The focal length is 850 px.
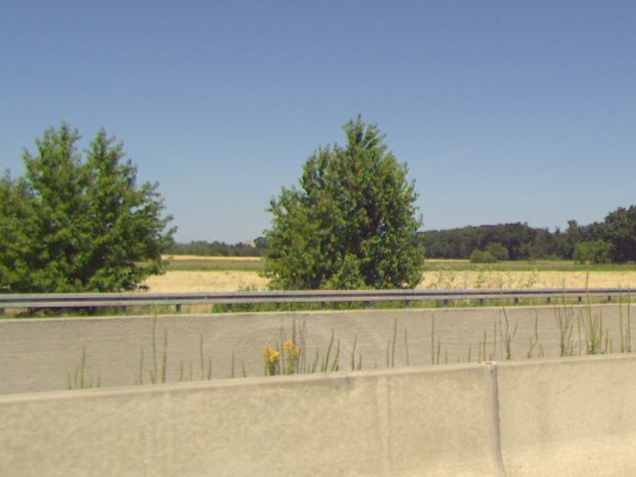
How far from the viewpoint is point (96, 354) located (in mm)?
5806

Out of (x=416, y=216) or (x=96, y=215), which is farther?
(x=416, y=216)

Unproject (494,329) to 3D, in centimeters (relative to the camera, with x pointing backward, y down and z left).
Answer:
(-692, 73, -147)

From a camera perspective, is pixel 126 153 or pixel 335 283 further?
pixel 126 153

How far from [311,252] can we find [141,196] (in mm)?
5624

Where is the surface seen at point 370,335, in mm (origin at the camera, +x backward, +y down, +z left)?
(-6555, 717, -415)

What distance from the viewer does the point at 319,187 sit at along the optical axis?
95.7 feet

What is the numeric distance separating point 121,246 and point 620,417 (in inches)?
894

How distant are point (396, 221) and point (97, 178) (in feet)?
30.9

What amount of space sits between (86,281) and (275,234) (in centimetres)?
722

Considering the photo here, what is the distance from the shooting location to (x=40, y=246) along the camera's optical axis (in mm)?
25286

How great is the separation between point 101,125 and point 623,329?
21.8 metres

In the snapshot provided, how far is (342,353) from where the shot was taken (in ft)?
20.6

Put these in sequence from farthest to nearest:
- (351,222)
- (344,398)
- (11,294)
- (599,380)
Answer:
1. (351,222)
2. (11,294)
3. (599,380)
4. (344,398)

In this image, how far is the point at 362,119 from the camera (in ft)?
97.7

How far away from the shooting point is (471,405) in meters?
4.28

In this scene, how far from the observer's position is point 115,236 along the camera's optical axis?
26080 mm

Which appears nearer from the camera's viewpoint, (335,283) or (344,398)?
(344,398)

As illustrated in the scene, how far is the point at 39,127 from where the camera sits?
2564 centimetres

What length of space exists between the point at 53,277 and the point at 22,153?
3.40m

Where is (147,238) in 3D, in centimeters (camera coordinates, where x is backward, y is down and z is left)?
(-2680, -1, 491)

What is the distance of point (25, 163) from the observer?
25.9 meters

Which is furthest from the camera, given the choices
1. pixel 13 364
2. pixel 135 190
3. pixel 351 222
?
pixel 351 222
